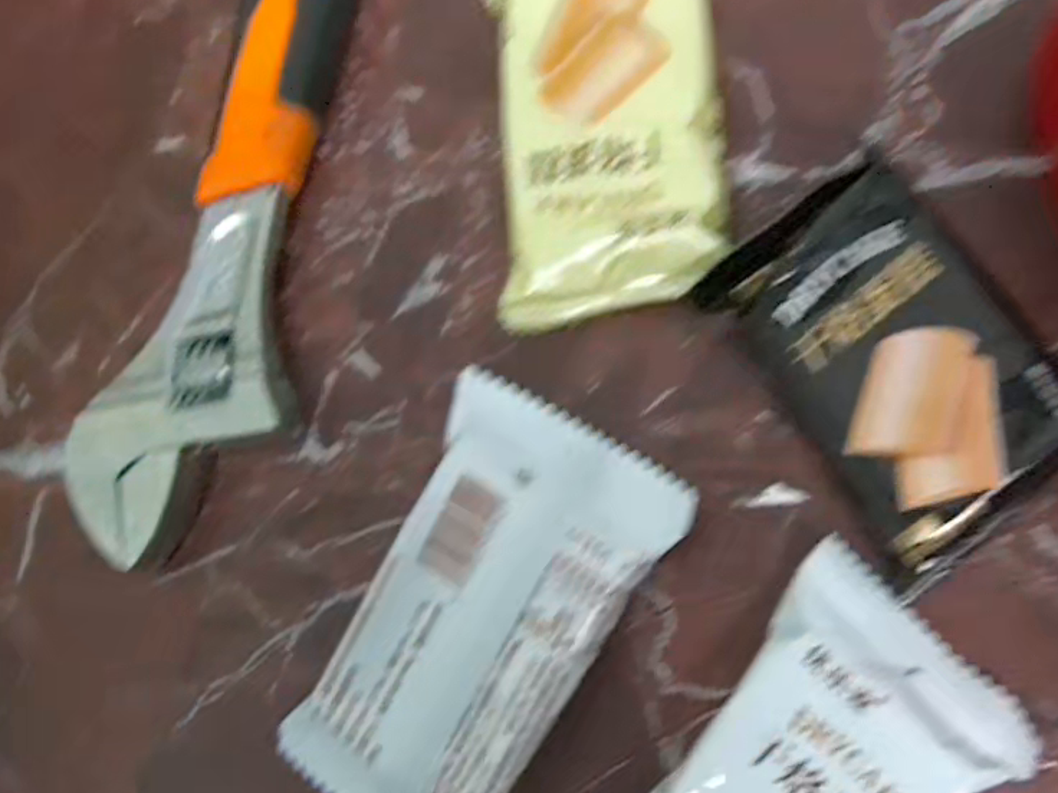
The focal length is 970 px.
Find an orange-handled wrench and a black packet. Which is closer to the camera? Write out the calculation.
Orange-handled wrench: pixel (201, 390), depth ≈ 22.4 cm
Black packet: pixel (854, 270), depth ≈ 18.7 cm
Compare the depths: 18.7 < 22.4
Closer: black packet
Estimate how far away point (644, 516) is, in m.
0.198
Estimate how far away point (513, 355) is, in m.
0.221
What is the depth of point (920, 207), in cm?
18.6
